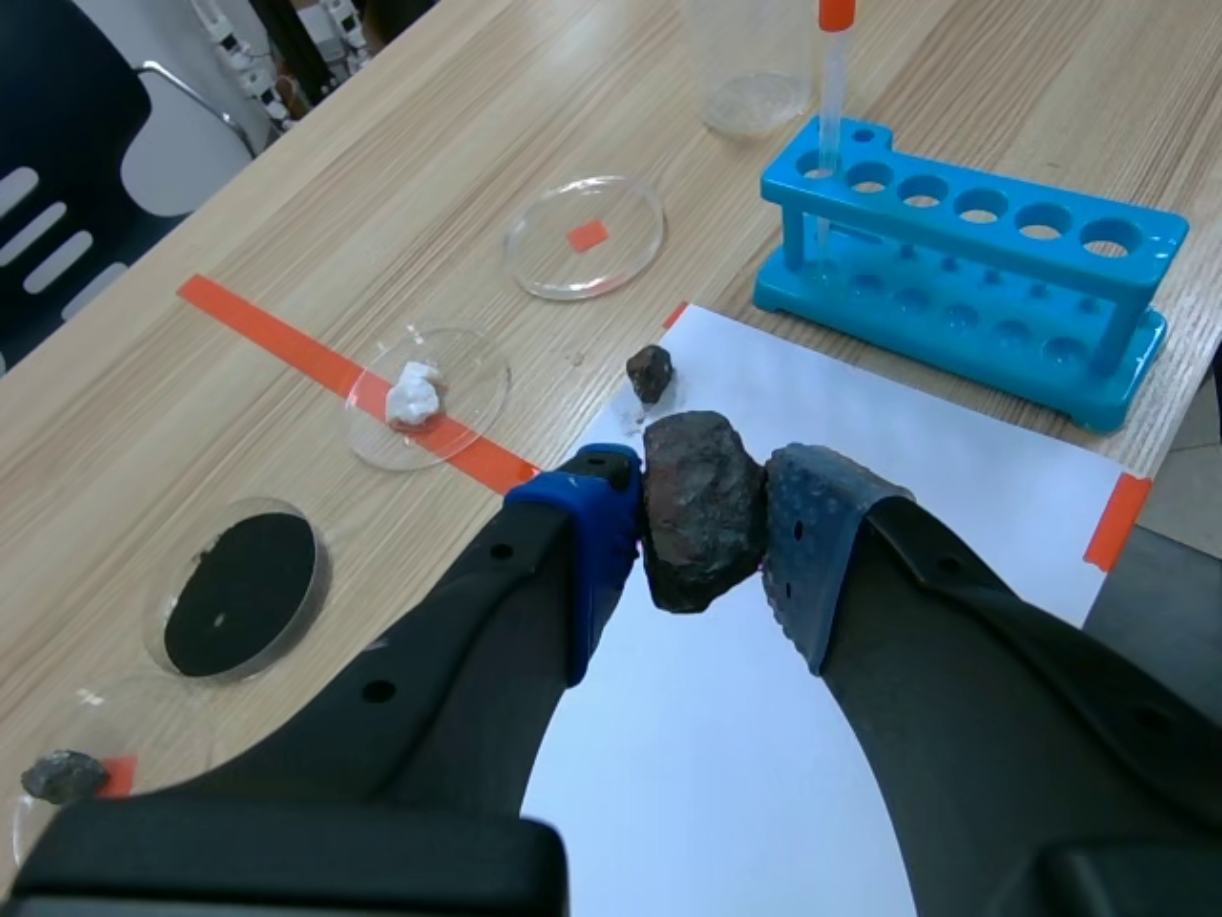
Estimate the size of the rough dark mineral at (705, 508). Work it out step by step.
True span: about 3.7 cm
Edge pixels: (705, 411), (705, 608)
Span in the image = 608 - 411 = 197 px
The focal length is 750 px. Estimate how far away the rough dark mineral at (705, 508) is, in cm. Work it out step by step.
Depth = focal length * true span / span in the image = 750 * 3.7 / 197 = 14.1 cm
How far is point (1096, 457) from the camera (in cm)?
29.0
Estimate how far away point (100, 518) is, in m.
0.401
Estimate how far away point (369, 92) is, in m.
0.567
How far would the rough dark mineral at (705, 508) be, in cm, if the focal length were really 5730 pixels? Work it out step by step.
Depth = focal length * true span / span in the image = 5730 * 3.7 / 197 = 107.6 cm
